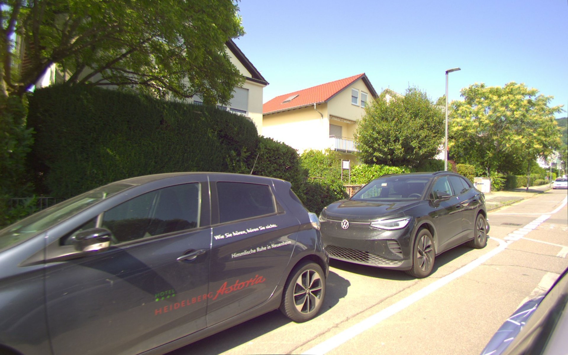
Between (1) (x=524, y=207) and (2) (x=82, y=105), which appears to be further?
(1) (x=524, y=207)

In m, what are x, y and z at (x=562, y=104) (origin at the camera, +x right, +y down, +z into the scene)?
(24.03, -5.72, 24.96)

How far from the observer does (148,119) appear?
651 centimetres

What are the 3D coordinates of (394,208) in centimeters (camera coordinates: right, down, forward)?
(173, 50, 442)

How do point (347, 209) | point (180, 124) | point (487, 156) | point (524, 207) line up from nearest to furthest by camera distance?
point (347, 209)
point (180, 124)
point (524, 207)
point (487, 156)

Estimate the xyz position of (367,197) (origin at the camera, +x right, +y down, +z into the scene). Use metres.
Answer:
(1.68, 0.44, 5.64)

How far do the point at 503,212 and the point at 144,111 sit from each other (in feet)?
46.4

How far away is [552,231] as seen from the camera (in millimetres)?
7932

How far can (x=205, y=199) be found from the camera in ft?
8.45

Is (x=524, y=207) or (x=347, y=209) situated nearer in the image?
(x=347, y=209)

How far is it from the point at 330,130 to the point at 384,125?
9639 millimetres

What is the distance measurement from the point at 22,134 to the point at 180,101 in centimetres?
321

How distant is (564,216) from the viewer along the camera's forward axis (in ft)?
35.5

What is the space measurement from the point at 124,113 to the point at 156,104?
0.70 m

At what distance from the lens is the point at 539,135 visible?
24.5 meters

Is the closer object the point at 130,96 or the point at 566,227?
the point at 130,96

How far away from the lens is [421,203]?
4.67 m

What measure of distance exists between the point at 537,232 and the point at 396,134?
8.31 meters

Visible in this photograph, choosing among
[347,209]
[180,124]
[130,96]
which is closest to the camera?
[347,209]

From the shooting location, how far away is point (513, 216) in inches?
441

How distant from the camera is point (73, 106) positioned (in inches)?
223

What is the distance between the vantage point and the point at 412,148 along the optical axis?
602 inches

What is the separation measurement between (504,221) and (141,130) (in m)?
11.3
